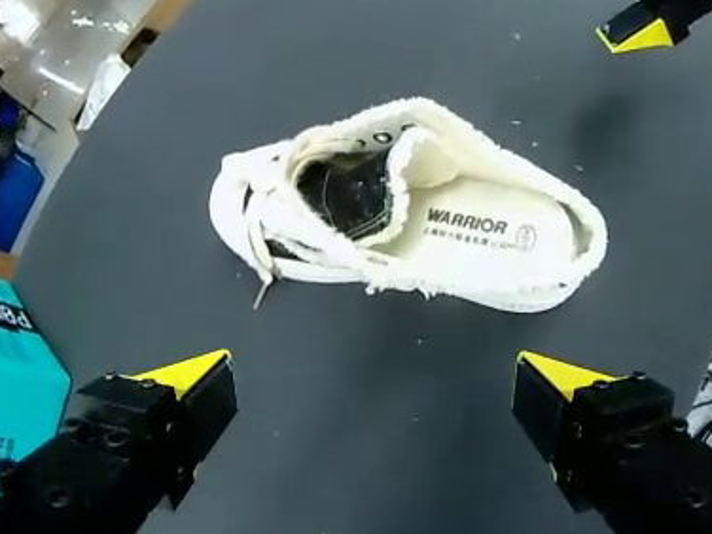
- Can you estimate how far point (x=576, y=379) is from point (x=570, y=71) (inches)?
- 11.7 in
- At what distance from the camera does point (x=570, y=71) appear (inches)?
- 10.7 in
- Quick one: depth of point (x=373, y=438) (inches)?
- 9.8 in
